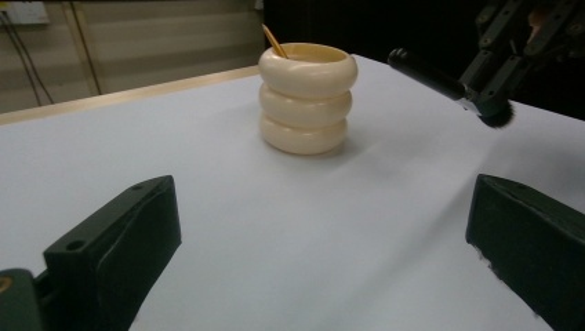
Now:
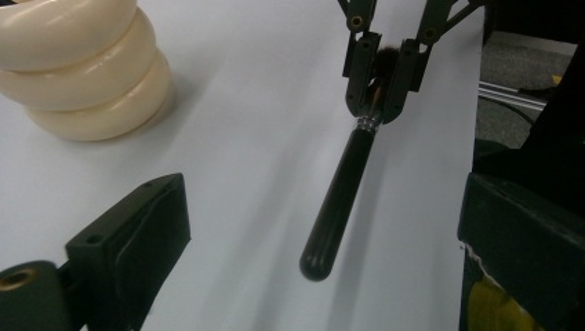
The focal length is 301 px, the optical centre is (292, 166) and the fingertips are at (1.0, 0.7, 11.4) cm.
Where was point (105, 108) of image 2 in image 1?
[303, 132]
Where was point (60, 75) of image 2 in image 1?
[294, 101]
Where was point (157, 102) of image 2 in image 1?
[333, 145]
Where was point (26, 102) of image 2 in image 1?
[265, 109]
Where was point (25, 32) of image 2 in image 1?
[297, 74]
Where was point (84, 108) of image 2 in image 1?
[294, 127]
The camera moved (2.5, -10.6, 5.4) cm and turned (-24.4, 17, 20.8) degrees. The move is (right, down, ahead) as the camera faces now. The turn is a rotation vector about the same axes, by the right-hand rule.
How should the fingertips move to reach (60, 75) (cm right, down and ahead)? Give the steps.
Same point in image 1: (294, 101)
Lens distortion: small
Without the rotation = (294, 101) rotated by (24.4, -17, -20.8) degrees = (134, -41)
Shift in y = -41 − 75 = -116 px
Pixels from centre = -41 − 166 = -207 px
Depth = (focal length × move down − pixels from centre × move ahead) / shift = (301 × (-10.6) − (-207) × 5.4) / (-116) = (-3190.6 − (-1117.8)) / (-116) = -2072.8 / (-116) = 17.9 cm
Right of the camera ≈ -14.1 cm
Down from the camera ≈ -5.5 cm
Offset = (right, down, depth) − fingertips = (-14.1, -5.5, 17.9) − (1.0, 0.7, 11.4) = (-15.1, -6.2, 6.5) cm
Would closing now pinch that exact spot? no
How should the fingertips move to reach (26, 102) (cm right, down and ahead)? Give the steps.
Same point in image 1: (265, 109)
Lens distortion: small
Without the rotation = (265, 109) rotated by (24.4, -17, -20.8) degrees = (102, -19)
Shift in y = -19 − 102 = -121 px
Pixels from centre = -19 − 166 = -185 px
Depth = (focal length × move down − pixels from centre × move ahead) / shift = (301 × (-10.6) − (-185) × 5.4) / (-121) = (-3190.6 − (-999)) / (-121) = -2191.6 / (-121) = 18.1 cm
Right of the camera ≈ -16.2 cm
Down from the camera ≈ -3.9 cm
Offset = (right, down, depth) − fingertips = (-16.2, -3.9, 18.1) − (1.0, 0.7, 11.4) = (-17.2, -4.6, 6.7) cm
Would closing now pinch that exact spot? no
